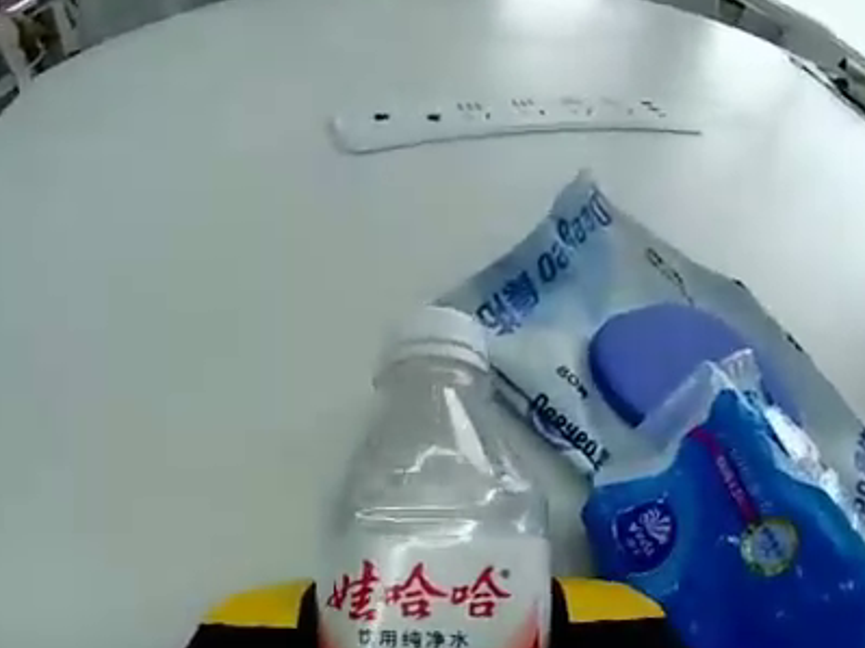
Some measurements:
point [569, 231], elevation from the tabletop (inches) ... 0.9
